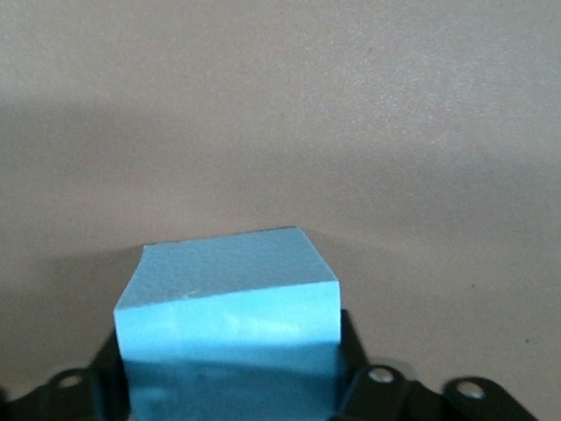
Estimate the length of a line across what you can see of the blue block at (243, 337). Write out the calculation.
True span ~ 5.8 cm
Edges: (117, 337), (339, 337)
Span in pixels = 339 - 117 = 222 px
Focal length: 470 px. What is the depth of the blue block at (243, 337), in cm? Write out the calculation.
Distance = focal length * true span / span in pixels = 470 * 5.8 / 222 = 12.3 cm
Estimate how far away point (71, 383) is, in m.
0.111
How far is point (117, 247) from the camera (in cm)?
17.1
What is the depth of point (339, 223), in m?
0.183
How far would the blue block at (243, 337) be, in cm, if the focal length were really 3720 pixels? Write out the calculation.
Distance = focal length * true span / span in pixels = 3720 * 5.8 / 222 = 97.2 cm
